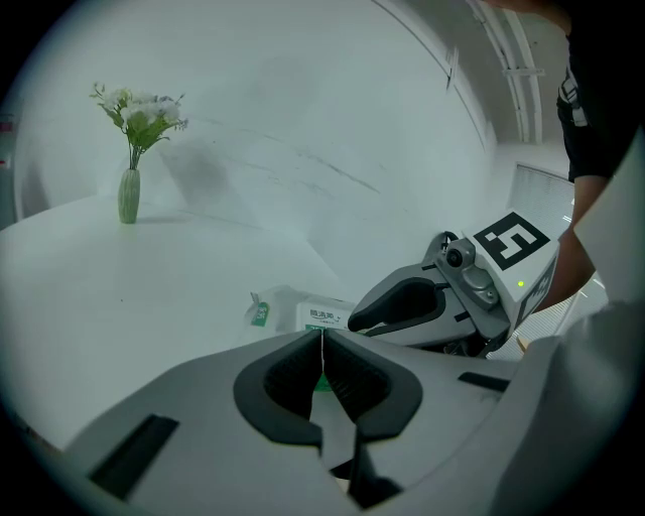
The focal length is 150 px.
Work out how far pixel x=231, y=164 is from pixel x=249, y=230. Give it in centimeters.
About 25.3 cm
Pixel x=249, y=230 vs pixel x=359, y=259, which is nearer the lens?
Pixel x=249, y=230
Can you measure pixel x=359, y=259 to pixel x=319, y=259? Give it in centimeters.
About 43.4 cm
Please report the distance between the lens and pixel x=428, y=343. Give it in centimeters.
About 9.1 cm
how much further back is pixel x=319, y=259 compared to pixel x=305, y=265
Give it in centimeters.
About 9.8 cm
